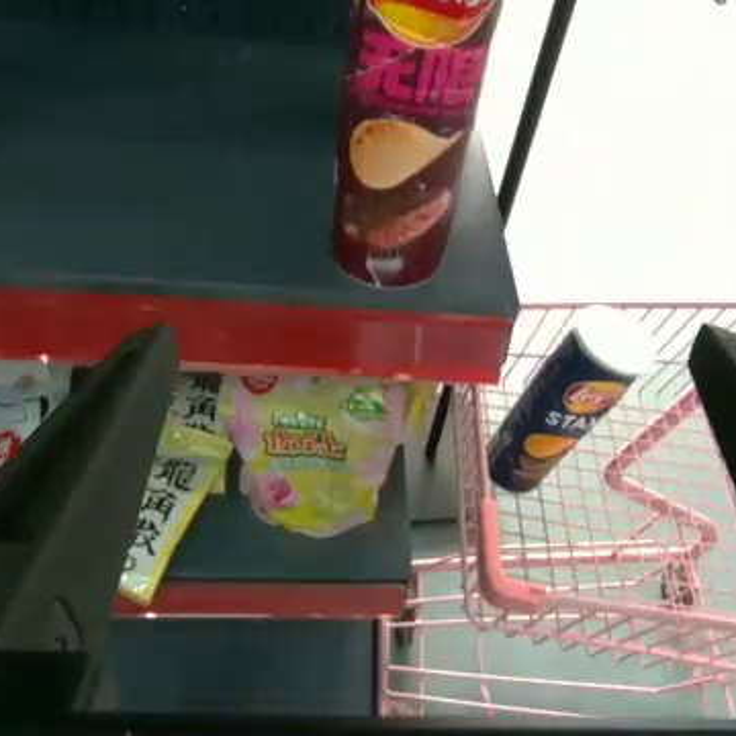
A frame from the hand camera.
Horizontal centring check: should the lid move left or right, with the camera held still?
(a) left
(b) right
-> a
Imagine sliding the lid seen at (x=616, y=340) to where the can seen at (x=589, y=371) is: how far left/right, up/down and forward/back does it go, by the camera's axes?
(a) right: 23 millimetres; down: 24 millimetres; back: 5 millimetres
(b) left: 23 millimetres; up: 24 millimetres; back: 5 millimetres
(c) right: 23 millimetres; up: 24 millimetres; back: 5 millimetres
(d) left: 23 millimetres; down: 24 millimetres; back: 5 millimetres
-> d
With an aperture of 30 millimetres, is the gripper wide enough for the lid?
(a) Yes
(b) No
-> b
